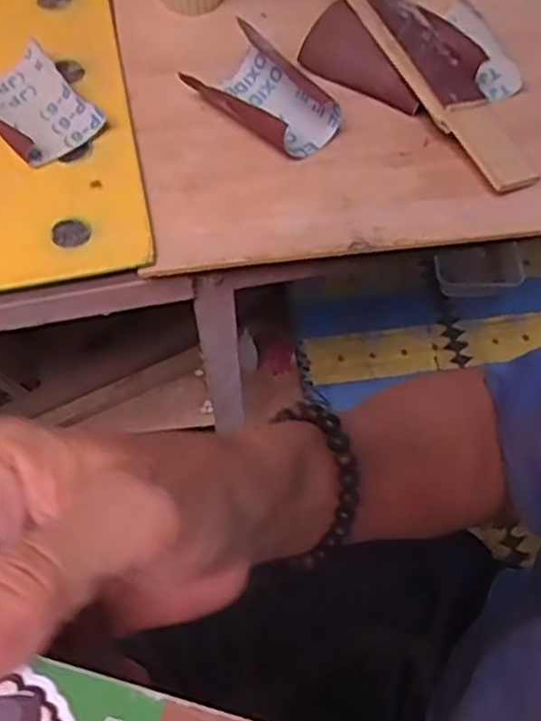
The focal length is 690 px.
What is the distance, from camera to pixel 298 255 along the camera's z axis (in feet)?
1.625

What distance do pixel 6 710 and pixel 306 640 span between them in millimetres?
334

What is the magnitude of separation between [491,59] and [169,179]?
0.272 m

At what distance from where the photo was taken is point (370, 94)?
0.579 meters

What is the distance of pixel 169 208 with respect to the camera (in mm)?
520

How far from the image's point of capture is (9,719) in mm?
148

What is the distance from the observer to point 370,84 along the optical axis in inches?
22.67

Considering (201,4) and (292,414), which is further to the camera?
(201,4)

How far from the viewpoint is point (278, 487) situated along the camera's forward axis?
0.233m

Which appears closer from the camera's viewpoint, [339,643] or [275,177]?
[339,643]

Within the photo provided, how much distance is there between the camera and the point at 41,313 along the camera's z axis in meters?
0.509

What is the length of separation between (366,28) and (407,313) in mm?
405

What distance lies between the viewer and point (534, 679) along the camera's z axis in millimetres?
305

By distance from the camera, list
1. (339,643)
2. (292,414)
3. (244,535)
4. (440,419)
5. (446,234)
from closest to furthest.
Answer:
(244,535), (292,414), (440,419), (339,643), (446,234)

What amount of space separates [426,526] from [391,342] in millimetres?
557

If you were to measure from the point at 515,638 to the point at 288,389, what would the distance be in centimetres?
61.1

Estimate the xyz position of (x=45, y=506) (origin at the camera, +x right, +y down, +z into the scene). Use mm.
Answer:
(-61, 41, 192)

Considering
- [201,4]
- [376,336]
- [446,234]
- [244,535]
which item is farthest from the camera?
[376,336]

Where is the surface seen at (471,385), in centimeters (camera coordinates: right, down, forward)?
(11.0, 1.5, 37.0)

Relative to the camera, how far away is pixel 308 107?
1.791 ft

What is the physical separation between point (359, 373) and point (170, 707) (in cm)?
72.7

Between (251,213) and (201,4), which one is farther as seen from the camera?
(201,4)

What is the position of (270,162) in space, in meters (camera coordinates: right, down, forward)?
(0.002, -0.140, 0.541)
